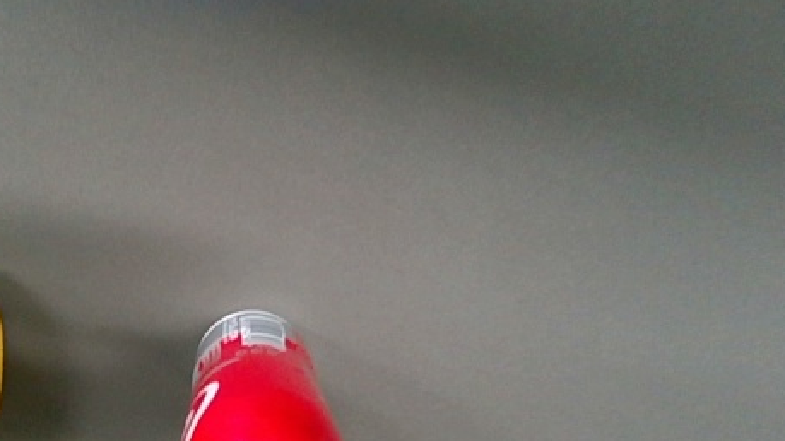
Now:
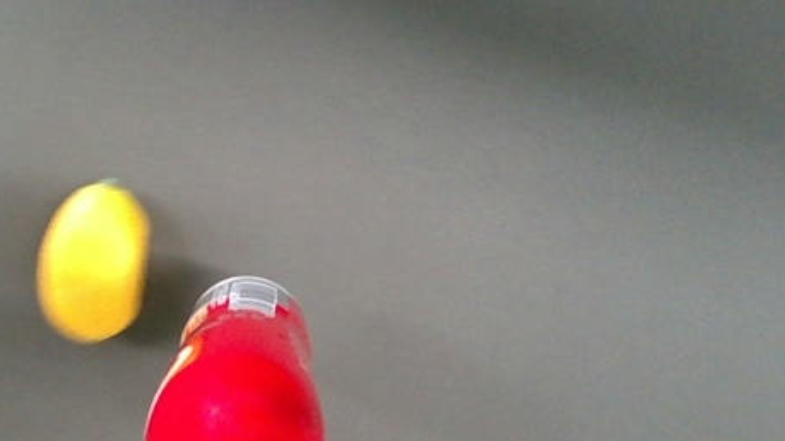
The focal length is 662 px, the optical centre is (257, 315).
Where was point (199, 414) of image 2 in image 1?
moved
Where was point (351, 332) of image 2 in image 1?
hidden
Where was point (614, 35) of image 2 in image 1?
[576, 34]
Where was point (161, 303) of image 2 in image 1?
[33, 405]
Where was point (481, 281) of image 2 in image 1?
[435, 350]
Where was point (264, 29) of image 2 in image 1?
[130, 55]
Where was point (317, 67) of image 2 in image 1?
[203, 98]
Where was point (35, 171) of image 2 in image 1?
out of view
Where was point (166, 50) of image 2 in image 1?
[8, 89]
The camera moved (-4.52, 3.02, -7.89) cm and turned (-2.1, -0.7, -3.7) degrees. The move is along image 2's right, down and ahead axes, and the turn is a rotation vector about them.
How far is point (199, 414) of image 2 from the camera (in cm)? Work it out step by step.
Same point in image 1: it moved, so can't triangulate
Depth: about 15.9 cm
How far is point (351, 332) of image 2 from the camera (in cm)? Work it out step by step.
Same point in image 1: hidden, so can't triangulate
Depth: about 38.9 cm
